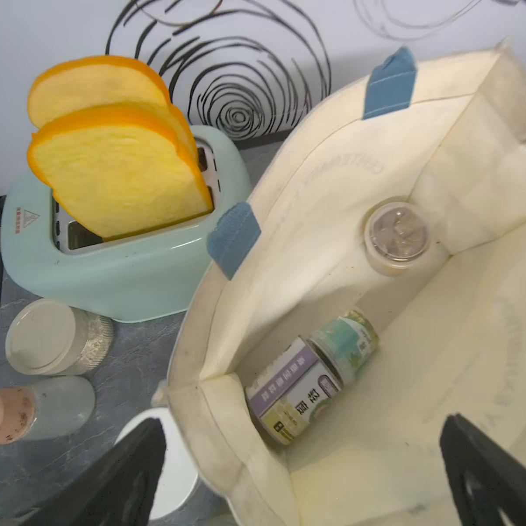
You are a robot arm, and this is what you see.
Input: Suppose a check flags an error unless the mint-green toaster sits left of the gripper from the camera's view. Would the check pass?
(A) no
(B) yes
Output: B
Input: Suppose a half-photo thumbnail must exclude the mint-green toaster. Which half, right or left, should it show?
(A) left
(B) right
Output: B
